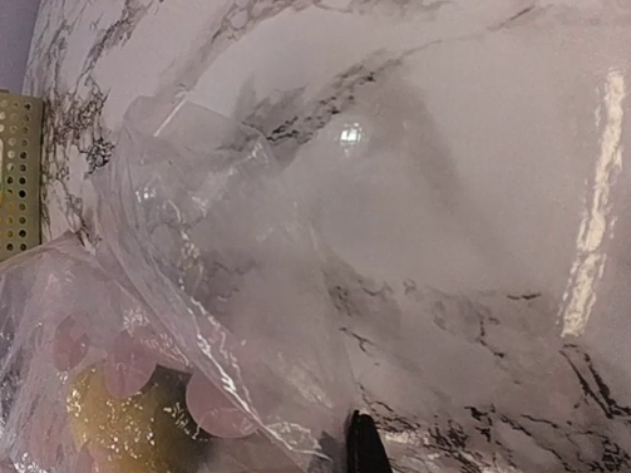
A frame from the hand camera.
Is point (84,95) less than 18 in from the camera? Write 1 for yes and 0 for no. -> 1
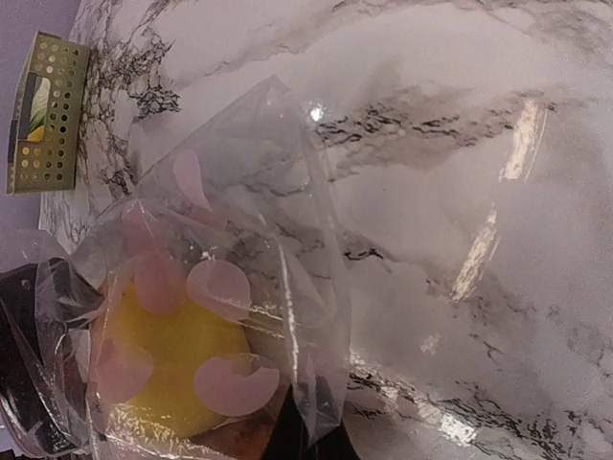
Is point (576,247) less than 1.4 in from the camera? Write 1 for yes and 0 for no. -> 0
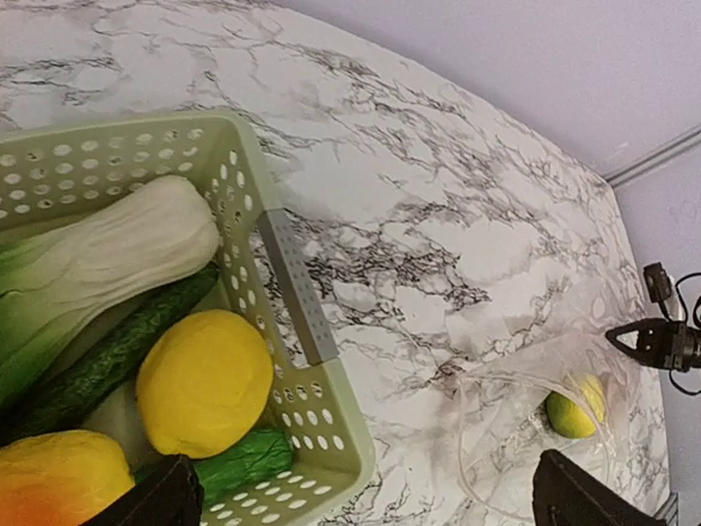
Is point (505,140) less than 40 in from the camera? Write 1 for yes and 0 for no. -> 1
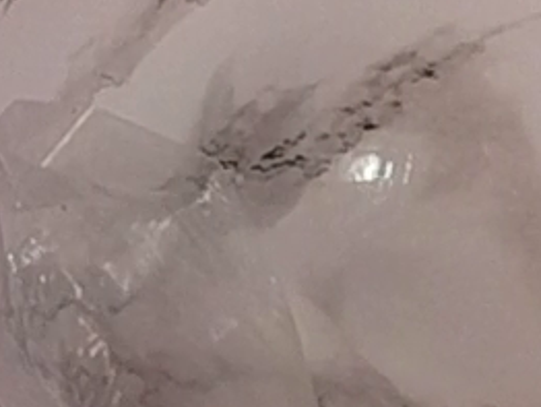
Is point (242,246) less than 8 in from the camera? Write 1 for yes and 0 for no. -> 1
